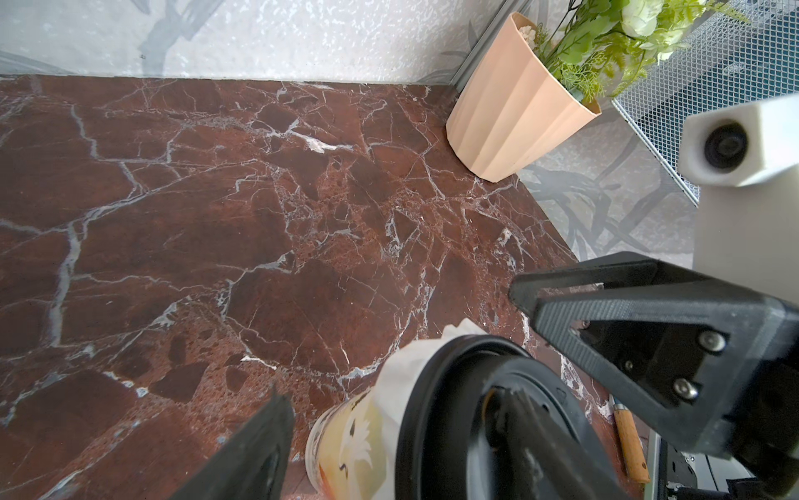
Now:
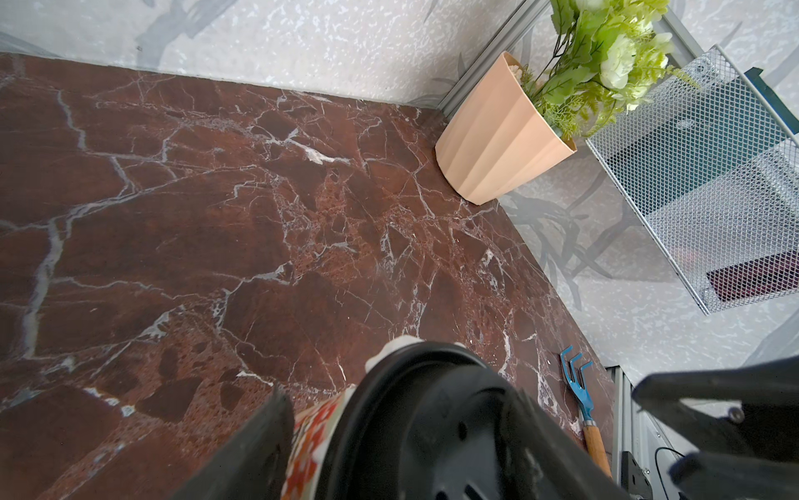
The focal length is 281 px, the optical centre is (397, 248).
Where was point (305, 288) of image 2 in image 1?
[307, 276]
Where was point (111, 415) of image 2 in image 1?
[127, 396]
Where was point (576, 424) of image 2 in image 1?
[605, 408]
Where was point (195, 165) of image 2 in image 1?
[198, 163]
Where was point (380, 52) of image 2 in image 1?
[381, 31]
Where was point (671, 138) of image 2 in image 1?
[715, 88]
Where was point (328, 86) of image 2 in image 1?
[330, 73]
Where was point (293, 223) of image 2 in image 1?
[294, 213]
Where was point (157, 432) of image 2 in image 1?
[168, 411]
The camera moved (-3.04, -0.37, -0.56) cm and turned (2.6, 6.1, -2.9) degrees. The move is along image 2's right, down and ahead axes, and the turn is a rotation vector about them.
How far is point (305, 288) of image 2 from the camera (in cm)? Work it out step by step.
In image 1: (307, 276)
Lens distortion: small
Corrected for the turn = (307, 276) rotated by (-2.6, -6.1, 2.9) degrees = (270, 285)
Parallax in x = 270 − 305 = -35 px
Pixels from centre = 270 − 397 = -127 px
Depth = (focal length × move right − pixels from centre × move ahead) ÷ parallax = (281 × (-3.04) − (-127) × (-0.56)) ÷ (-35) = (-854.24 − 71.12) ÷ (-35) = -925.36 ÷ (-35) = 26.4 cm
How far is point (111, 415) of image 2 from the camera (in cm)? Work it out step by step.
In image 1: (127, 396)
Lens distortion: small, but non-square pixels can throw off triangulation
Estimated depth ≈ 16.2 cm
